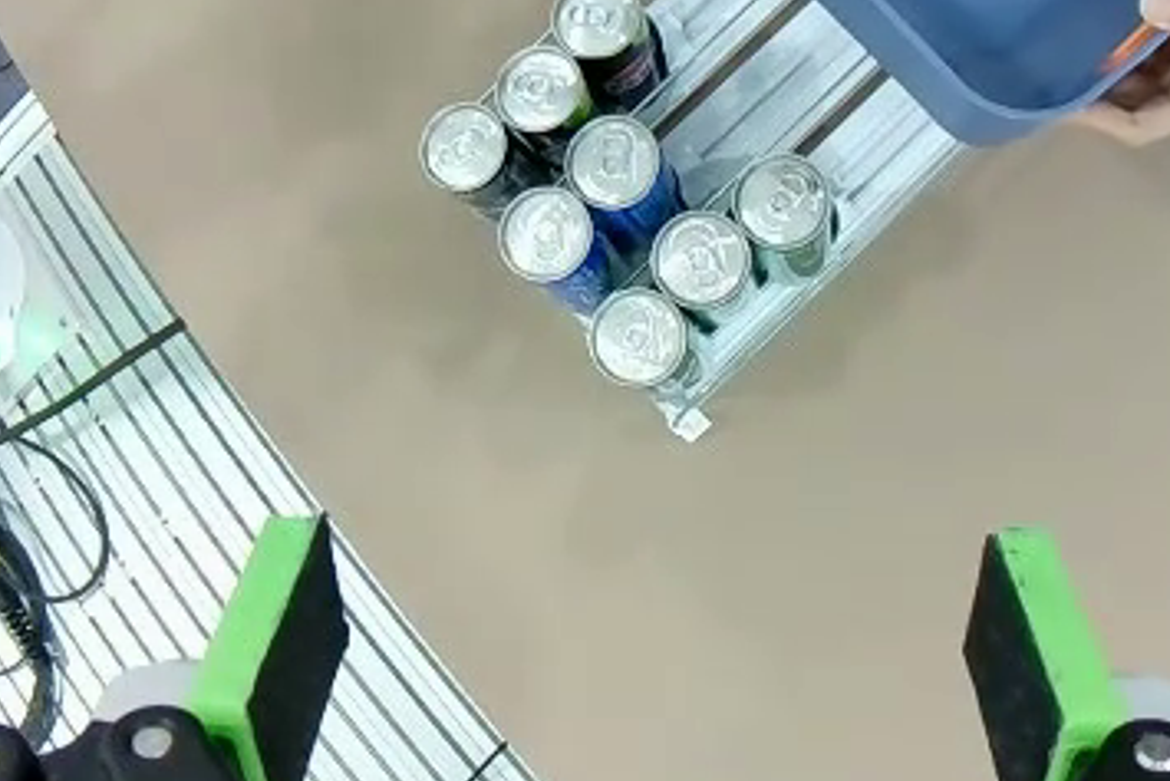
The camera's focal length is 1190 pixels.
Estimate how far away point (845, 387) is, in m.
0.73
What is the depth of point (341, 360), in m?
0.79
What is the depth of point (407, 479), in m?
0.77
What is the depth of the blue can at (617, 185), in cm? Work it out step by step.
Real span ≈ 4.6 cm
Opposite edges: (588, 205), (661, 158)
Apparent span = sqrt((661 - 588)^2 + (205 - 158)^2) = 87 px
Depth = focal length * real span / apparent span = 1190 * 4.6 / 87 = 62.9 cm
